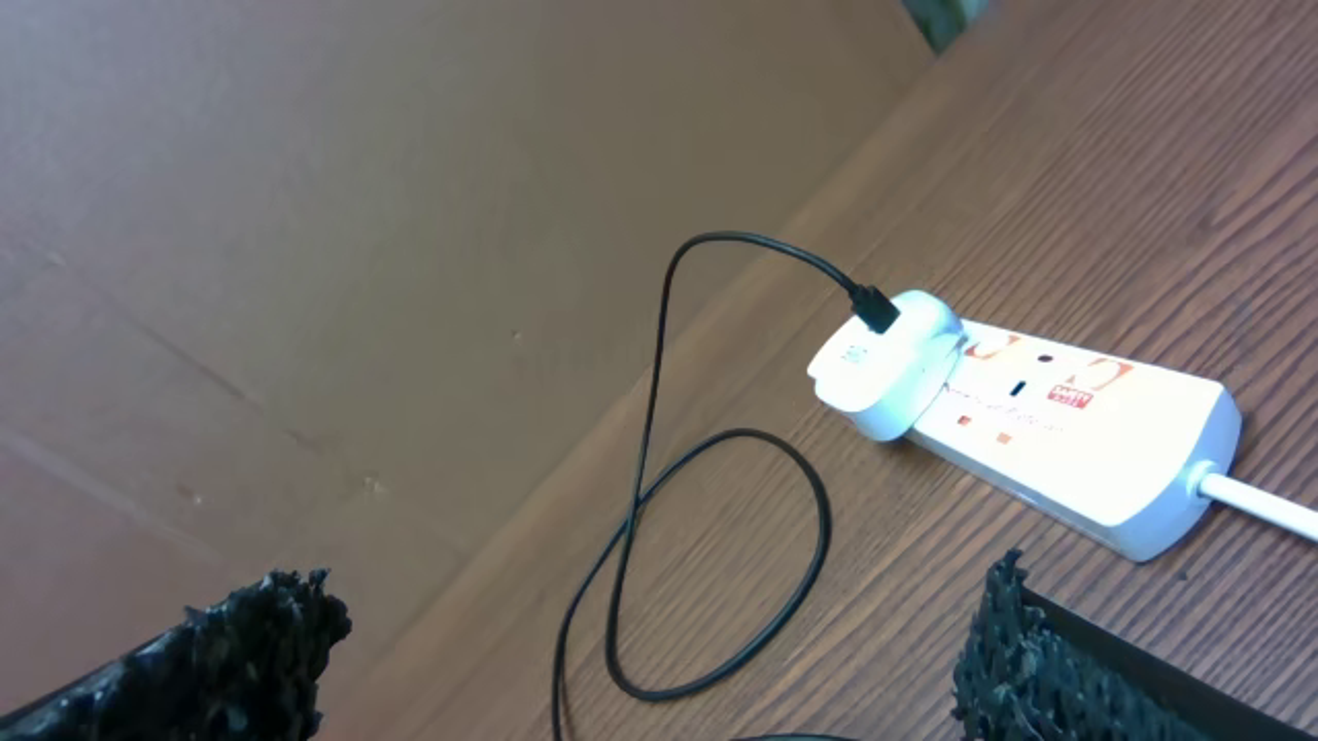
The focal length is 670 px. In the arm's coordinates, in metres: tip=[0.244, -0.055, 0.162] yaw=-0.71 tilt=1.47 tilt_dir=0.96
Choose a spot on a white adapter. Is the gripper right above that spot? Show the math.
White adapter: pixel (882, 369)
Spot straight below the gripper: below the picture
Offset right in the picture ≈ 0.018 m
Offset up in the picture ≈ 0.191 m
Picture right, in the arm's axes = (cos(yaw), sin(yaw)) = (cos(-0.71), sin(-0.71)) = (0.758, -0.652)
Picture up, in the arm's axes = (-sin(yaw), cos(yaw)) = (0.652, 0.758)
Move = offset right × picture right + offset up × picture up = 0.018 × (0.758, -0.652) + 0.191 × (0.652, 0.758) = (0.138, 0.133) m
New position = tip + move = (0.244, -0.055) + (0.138, 0.133) = (0.382, 0.078) m
Length of the move = √(0.138² + 0.133²) = 0.192 m
Lined up (within 0.02 m)? 0.192 ≥ 0.02, so no
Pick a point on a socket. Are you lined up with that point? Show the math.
Socket: pixel (1082, 420)
Spot straight below the gripper: below the picture
Offset right in the picture ≈ 0.068 m
Offset up in the picture ≈ 0.134 m
Picture right, in the arm's axes = (cos(yaw), sin(yaw)) = (cos(-0.71), sin(-0.71)) = (0.758, -0.652)
Picture up, in the arm's axes = (-sin(yaw), cos(yaw)) = (0.652, 0.758)
Move = offset right × picture right + offset up × picture up = 0.068 × (0.758, -0.652) + 0.134 × (0.652, 0.758) = (0.139, 0.057) m
New position = tip + move = (0.244, -0.055) + (0.139, 0.057) = (0.383, 0.002) m
Length of the move = √(0.139² + 0.057²) = 0.150 m
Lined up (within 0.02 m)? 0.150 ≥ 0.02, so no
